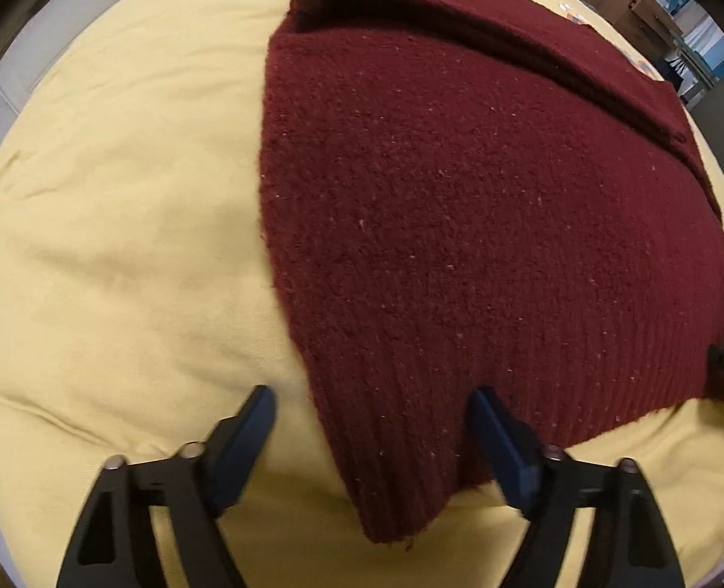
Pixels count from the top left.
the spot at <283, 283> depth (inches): 3.8
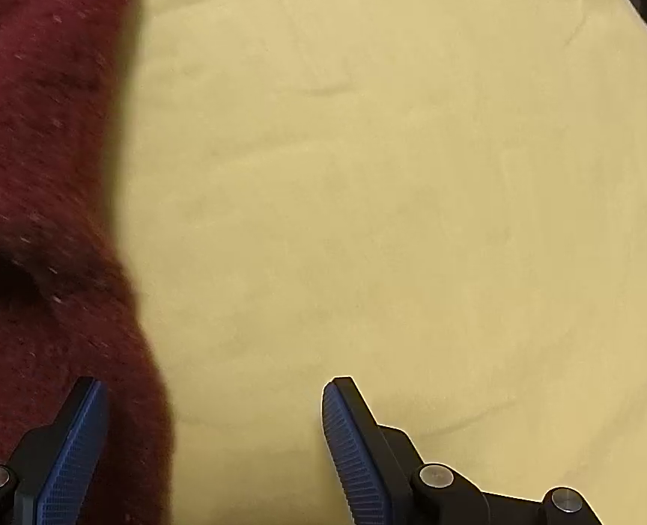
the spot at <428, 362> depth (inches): 6.1
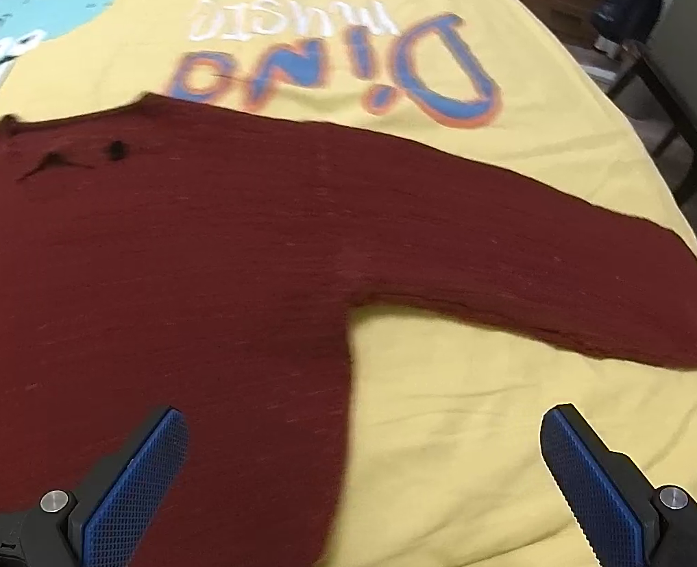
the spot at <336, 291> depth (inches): 11.0
